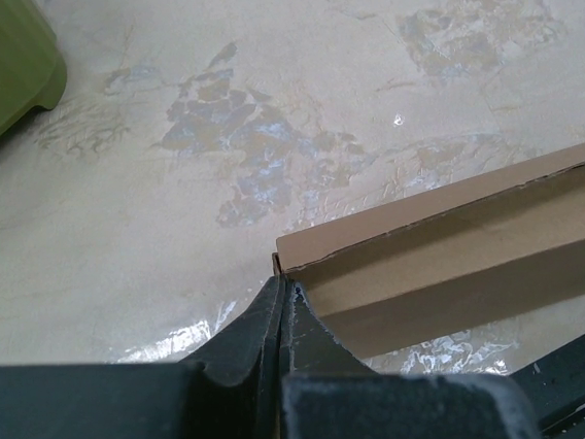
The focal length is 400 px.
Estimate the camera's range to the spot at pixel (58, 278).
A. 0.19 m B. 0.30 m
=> B.
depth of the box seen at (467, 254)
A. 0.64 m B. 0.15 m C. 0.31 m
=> B.
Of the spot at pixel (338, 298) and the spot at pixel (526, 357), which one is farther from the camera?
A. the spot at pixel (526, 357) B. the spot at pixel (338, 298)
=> A.
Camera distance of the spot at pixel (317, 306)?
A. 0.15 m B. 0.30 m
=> A.
